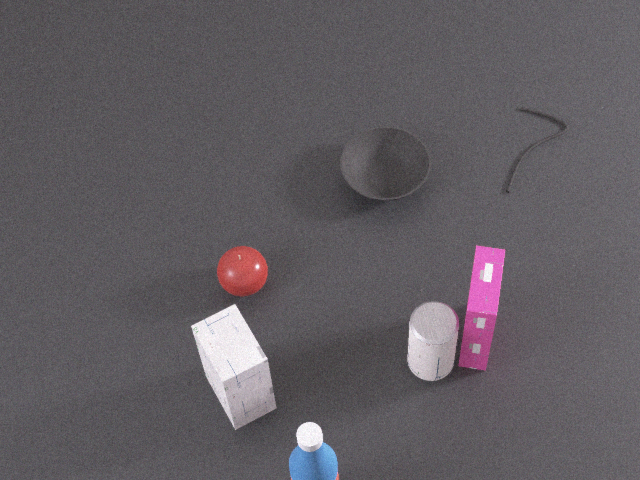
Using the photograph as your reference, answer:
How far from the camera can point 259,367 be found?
1.429 meters

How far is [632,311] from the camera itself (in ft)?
5.299

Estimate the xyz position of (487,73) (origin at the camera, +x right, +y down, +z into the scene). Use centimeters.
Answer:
(28.2, -28.1, 186.5)

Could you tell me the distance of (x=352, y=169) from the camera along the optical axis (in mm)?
1751

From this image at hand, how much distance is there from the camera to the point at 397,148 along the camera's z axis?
1.771 metres

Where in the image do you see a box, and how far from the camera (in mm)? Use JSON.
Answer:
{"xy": [235, 366], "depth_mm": 1418}

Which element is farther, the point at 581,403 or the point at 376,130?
the point at 376,130

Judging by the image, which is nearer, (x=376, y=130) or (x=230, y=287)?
(x=230, y=287)

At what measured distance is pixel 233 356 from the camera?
142.6 cm

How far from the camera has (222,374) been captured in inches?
55.63

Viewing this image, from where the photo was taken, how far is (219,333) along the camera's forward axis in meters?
1.444

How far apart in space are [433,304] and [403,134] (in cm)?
36.7

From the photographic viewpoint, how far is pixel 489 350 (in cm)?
152.0

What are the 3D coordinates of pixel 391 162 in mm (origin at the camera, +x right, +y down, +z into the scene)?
(114, -124, 1770)

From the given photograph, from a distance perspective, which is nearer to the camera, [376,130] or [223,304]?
[223,304]

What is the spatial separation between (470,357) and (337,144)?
0.445m

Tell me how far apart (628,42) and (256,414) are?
0.915m

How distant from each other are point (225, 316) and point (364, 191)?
0.379 m
